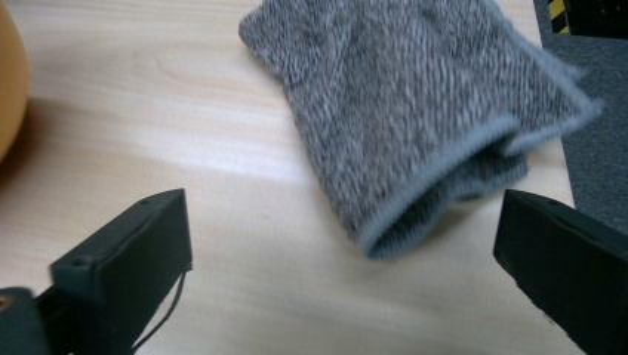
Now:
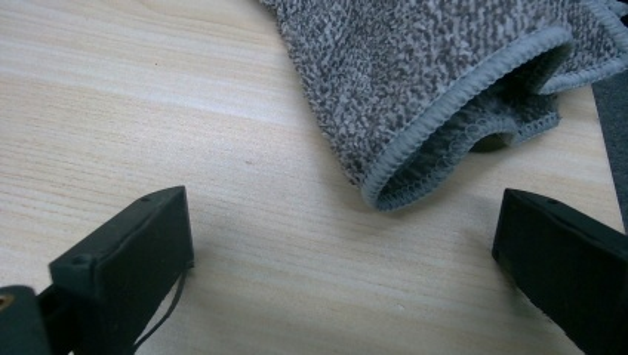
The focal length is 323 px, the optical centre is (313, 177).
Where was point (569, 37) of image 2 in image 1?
[514, 126]
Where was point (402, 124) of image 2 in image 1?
[385, 199]
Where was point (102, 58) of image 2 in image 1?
[137, 127]
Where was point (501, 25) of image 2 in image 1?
[460, 117]
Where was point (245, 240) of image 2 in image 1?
[264, 286]
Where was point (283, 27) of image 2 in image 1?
[289, 96]
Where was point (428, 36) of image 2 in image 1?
[406, 121]
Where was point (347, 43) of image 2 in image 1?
[342, 115]
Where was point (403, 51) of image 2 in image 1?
[386, 129]
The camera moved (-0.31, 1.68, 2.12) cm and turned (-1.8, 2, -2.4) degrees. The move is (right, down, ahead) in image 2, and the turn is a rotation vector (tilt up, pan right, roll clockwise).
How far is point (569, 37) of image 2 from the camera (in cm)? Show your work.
Match in image 1: (514, 126)
Lens distortion: small
Corrected for the turn = (514, 126) rotated by (1.8, -2, 2.4) degrees = (502, 125)
Disparity in y = 125 - 37 = 88 px
Pixels from centre = 125 - 177 = -52 px
Depth = (focal length · move down - pixels from centre · move ahead) / disparity = (323 · 1.68 - (-52) · 2.12) / 88 = (542.64 - (-110.24)) / 88 = 652.88 / 88 = 7.4 cm
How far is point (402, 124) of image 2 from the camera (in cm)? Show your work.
Match in image 1: (385, 199)
Lens distortion: small
Corrected for the turn = (385, 199) rotated by (1.8, -2, 2.4) degrees = (372, 191)
Disparity in y = 191 - 124 = 67 px
Pixels from centre = 191 - 177 = 14 px
Depth = (focal length · move down - pixels from centre · move ahead) / disparity = (323 · 1.68 - 14 · 2.12) / 67 = (542.64 - 29.68) / 67 = 512.96 / 67 = 7.7 cm
